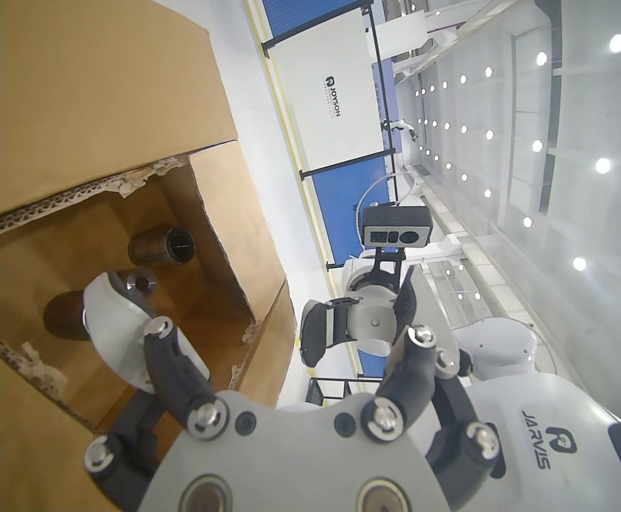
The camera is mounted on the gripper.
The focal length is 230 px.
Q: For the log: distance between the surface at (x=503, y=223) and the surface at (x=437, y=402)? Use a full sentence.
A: Taking depth into account, the surface at (x=503, y=223) and the surface at (x=437, y=402) are 658.5 cm apart.
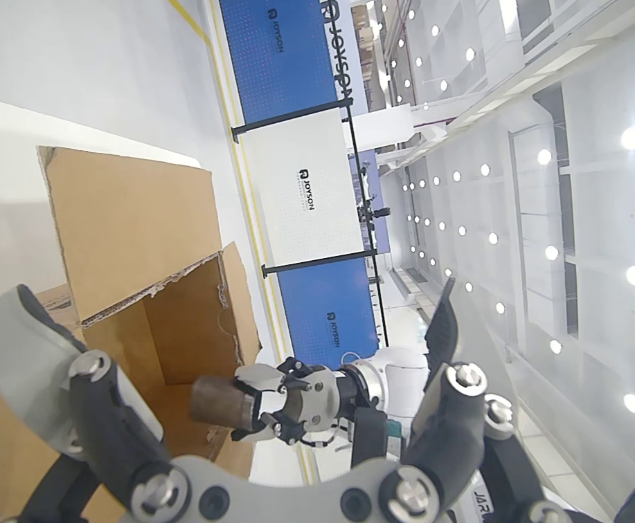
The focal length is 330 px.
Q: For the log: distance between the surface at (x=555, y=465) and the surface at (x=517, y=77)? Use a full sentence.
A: Taking depth into account, the surface at (x=555, y=465) and the surface at (x=517, y=77) are 546.7 cm apart.
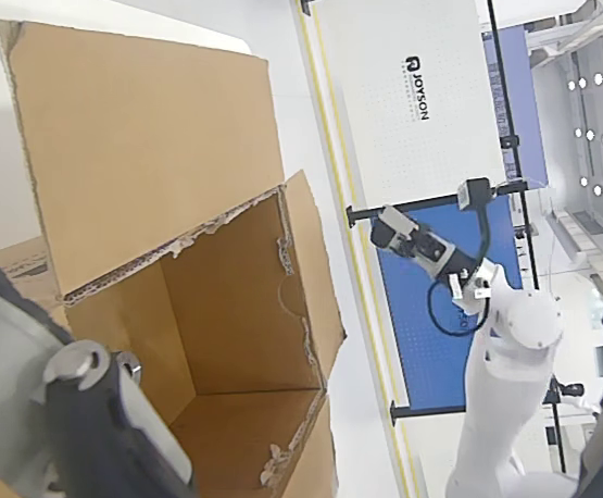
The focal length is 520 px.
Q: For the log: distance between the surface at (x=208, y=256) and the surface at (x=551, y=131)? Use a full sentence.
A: Taking depth into account, the surface at (x=208, y=256) and the surface at (x=551, y=131) are 740.7 cm apart.
